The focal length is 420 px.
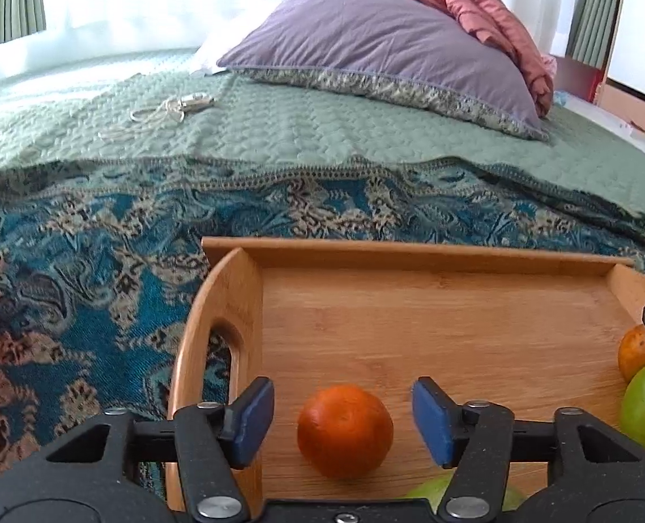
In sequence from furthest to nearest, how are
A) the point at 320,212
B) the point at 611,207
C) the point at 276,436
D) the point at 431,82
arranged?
the point at 431,82 → the point at 611,207 → the point at 320,212 → the point at 276,436

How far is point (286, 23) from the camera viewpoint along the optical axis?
2.634 feet

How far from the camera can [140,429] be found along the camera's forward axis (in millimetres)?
91

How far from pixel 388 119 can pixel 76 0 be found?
131.2 centimetres

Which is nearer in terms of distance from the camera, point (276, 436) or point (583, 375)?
point (276, 436)

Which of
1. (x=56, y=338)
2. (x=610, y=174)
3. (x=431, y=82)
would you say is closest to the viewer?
(x=56, y=338)

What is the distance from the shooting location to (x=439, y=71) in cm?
74.3

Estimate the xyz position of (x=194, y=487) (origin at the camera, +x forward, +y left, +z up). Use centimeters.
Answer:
(6.5, 2.3, -4.0)

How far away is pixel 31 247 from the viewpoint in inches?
11.80

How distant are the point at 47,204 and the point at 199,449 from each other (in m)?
0.394

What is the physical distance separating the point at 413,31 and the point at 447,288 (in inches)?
27.42

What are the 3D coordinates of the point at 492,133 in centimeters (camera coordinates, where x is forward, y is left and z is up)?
(72.2, -31.5, 24.5)

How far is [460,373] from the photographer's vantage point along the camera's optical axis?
228 millimetres

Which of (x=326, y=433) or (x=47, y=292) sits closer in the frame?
(x=326, y=433)

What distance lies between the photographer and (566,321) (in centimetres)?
27.1

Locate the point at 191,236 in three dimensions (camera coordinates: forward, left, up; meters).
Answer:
(0.320, 0.102, 0.021)

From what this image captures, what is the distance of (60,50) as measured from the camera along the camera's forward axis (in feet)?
4.038

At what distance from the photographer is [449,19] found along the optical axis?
82.0cm

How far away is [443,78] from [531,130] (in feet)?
0.648

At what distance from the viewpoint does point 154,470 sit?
161 mm

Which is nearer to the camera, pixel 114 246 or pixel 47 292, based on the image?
pixel 47 292

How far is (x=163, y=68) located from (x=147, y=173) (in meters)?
0.775

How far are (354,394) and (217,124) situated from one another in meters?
0.515
